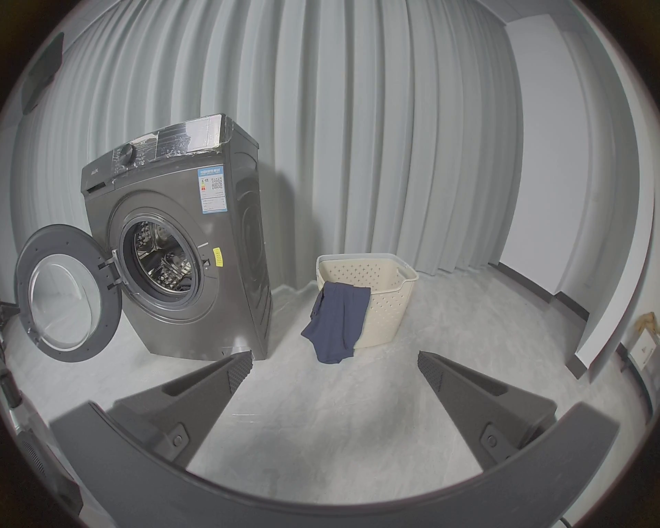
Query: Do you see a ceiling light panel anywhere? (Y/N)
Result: N
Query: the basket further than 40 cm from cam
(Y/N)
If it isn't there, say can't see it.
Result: Y
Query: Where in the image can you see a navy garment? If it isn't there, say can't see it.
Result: column 335, row 320
